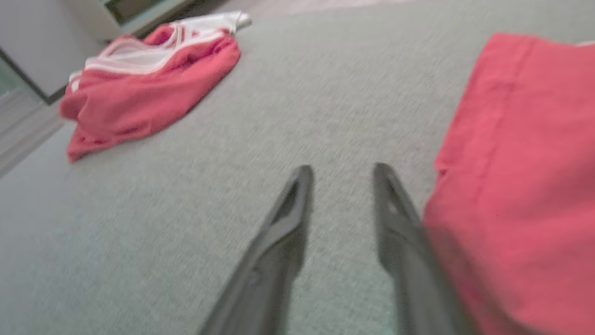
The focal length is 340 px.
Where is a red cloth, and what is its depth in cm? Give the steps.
Location: (122, 106)
Edges: (68, 118), (238, 59)
Size in pixels = √((238 − 68)² + (118 − 59)²) = 180 px
Actual size ≈ 17.1 cm
Distance = focal length × actual size / size in pixels = 340 × 17.1 / 180 = 32.3 cm
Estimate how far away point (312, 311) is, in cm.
14.4
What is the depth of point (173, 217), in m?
0.218
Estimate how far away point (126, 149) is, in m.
0.306
